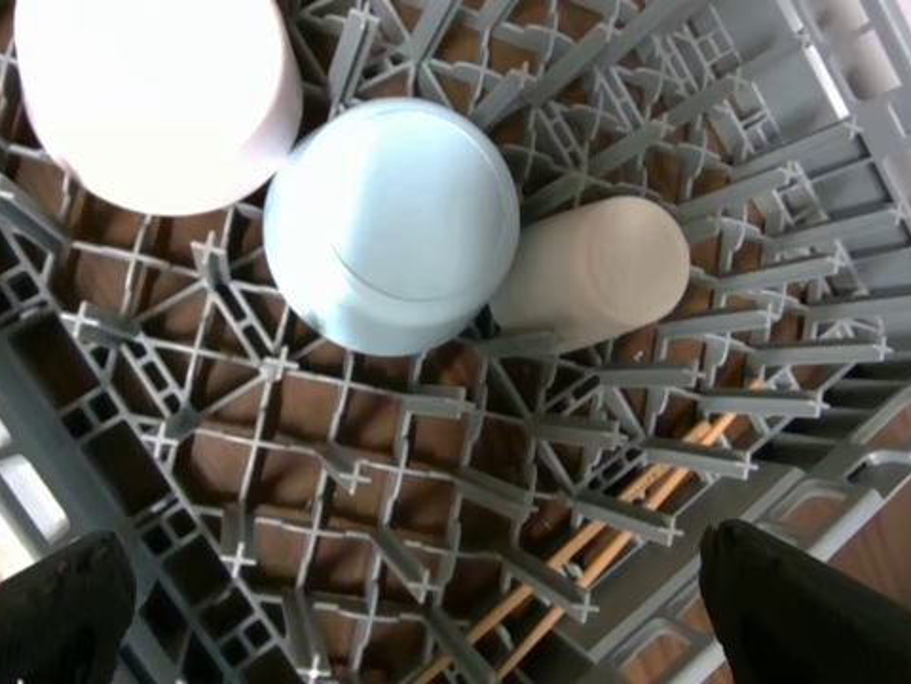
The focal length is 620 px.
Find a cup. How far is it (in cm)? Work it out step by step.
Pixel: (391, 211)
Opposite edges: (310, 322), (474, 125)
Span in pixels = √((474 - 310)² + (322 - 125)²) = 256 px
Physical span ≈ 11.1 cm
Depth = focal length × physical span / span in pixels = 620 × 11.1 / 256 = 26.9 cm
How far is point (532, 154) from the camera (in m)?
0.354
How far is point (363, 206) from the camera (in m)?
0.249
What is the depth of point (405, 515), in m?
0.336
